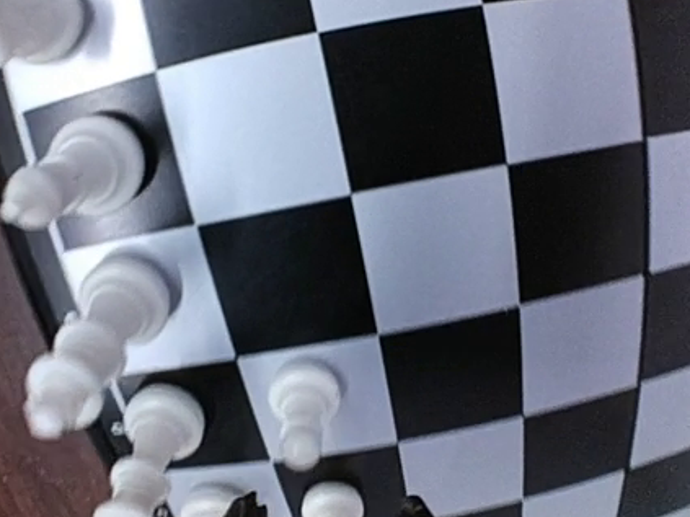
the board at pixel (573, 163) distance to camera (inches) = 4.1
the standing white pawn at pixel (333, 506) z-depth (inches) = 5.2
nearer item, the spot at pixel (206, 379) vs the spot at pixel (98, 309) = spot at pixel (98, 309)
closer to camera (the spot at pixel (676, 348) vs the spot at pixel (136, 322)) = spot at pixel (136, 322)
